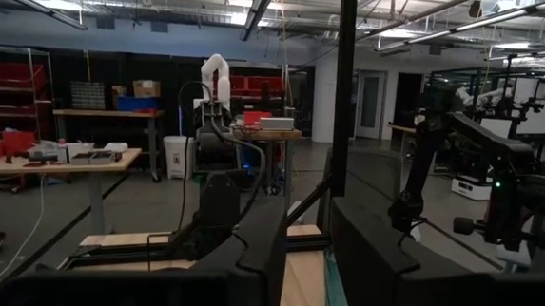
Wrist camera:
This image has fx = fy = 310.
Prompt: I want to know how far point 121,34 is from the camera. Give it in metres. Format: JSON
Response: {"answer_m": 5.12}

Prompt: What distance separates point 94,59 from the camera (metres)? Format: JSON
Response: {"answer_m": 4.40}

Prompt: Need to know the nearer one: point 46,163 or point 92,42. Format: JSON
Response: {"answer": "point 46,163"}

